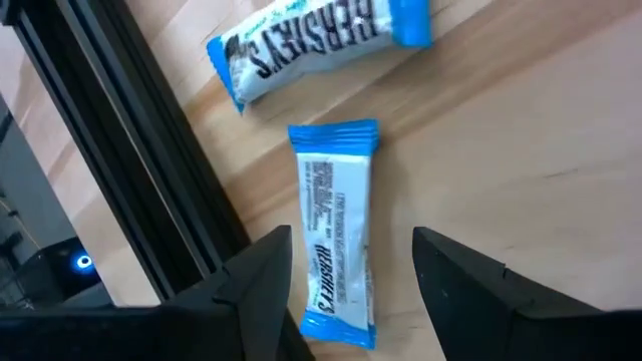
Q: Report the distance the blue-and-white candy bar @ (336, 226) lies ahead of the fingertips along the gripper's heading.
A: Close to 1.7 cm.
